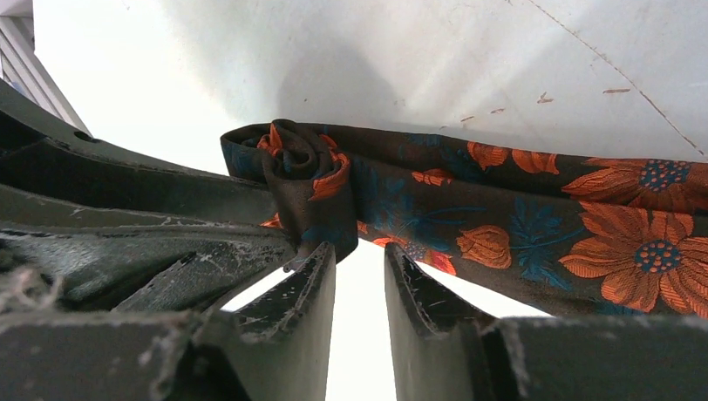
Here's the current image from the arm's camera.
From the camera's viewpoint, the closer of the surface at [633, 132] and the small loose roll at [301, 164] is the surface at [633, 132].
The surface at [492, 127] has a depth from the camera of 0.133 m.
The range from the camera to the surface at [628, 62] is 0.105 m.
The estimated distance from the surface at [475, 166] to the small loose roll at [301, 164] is 0.069 m.
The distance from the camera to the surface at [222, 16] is 0.197 m.
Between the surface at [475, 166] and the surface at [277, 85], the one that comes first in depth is the surface at [475, 166].
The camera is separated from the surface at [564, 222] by 0.115 m.
